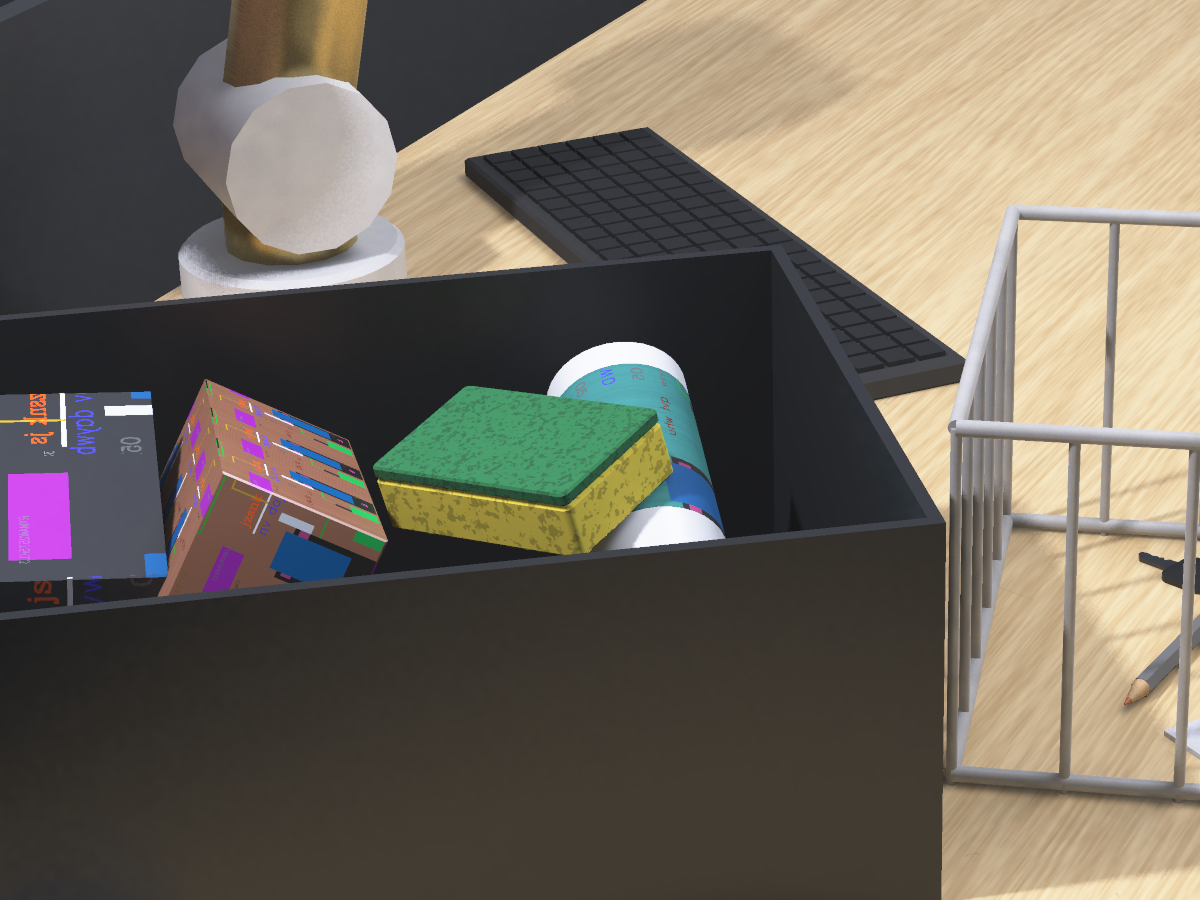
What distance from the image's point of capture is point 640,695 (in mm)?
1264

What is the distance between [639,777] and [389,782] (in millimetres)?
98

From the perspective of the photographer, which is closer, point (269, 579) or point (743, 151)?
point (269, 579)

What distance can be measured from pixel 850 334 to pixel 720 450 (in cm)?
28.4

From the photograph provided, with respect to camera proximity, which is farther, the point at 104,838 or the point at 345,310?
the point at 345,310

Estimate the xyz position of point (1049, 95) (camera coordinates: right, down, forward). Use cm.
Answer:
(30.5, -24.1, 222.6)

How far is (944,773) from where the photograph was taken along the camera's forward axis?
141.0cm

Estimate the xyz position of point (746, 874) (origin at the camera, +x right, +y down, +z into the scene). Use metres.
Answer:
(0.058, 0.169, 1.306)

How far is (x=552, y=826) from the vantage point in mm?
1282

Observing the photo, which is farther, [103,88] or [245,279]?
[103,88]

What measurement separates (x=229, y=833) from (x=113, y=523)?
14.4 cm

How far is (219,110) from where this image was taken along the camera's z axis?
6.112 feet

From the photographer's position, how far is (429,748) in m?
1.259

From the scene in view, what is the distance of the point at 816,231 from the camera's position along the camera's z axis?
200.9 centimetres

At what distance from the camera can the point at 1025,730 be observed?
1.450m

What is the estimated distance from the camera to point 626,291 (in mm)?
1514

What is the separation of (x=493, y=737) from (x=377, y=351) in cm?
29.7

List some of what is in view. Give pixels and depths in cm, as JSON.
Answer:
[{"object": "box", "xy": [262, 500], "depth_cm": 126.4}]
